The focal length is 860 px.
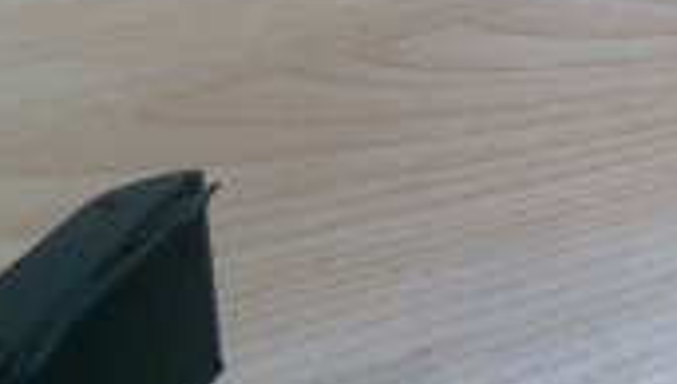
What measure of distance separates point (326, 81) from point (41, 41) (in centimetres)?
5.4

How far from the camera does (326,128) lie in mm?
158

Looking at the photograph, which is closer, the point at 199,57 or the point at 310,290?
the point at 310,290

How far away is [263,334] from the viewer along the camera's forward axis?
13.8 cm

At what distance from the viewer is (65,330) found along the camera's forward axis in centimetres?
7.1

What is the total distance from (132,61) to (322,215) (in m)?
0.049

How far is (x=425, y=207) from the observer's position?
14.8cm

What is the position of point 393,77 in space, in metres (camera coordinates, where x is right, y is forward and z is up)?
(0.011, 0.163, 0.022)

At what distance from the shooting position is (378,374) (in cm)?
13.3

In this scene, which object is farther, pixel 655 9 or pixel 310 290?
pixel 655 9

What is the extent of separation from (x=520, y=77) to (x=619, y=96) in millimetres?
19

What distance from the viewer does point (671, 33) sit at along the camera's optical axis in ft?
0.540

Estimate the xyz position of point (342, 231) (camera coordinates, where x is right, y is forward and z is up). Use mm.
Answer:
(1, 147, -7)

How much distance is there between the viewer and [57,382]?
7.0 cm

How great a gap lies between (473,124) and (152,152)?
0.057m

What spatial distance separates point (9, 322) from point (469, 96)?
10.5 cm

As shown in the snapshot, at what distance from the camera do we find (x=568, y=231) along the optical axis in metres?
0.144

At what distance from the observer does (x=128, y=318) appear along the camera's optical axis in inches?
3.16

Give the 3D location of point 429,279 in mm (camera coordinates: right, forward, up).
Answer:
(15, 141, -14)

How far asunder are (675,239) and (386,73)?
61mm
